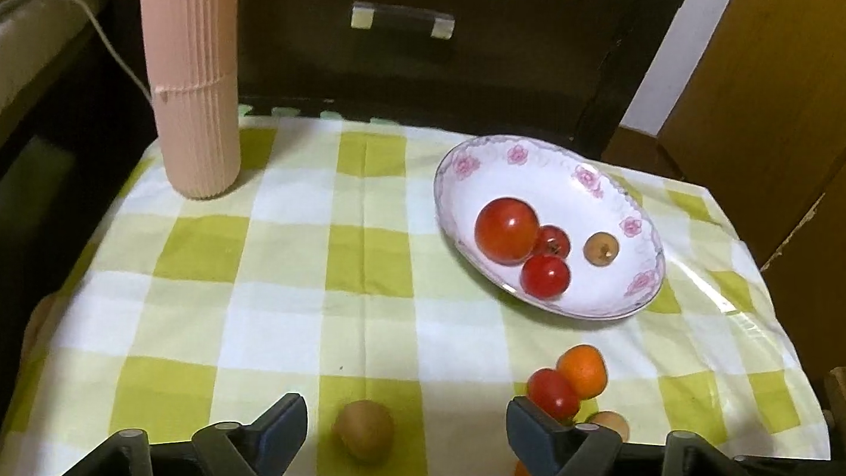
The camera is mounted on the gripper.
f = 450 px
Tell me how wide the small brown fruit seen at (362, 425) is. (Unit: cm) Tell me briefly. The small brown fruit seen at (362, 425): about 2.9cm.
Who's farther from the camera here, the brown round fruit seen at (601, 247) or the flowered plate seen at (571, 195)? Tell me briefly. It's the flowered plate.
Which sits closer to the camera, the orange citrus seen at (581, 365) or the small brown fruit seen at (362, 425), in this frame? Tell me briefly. Going with the small brown fruit.
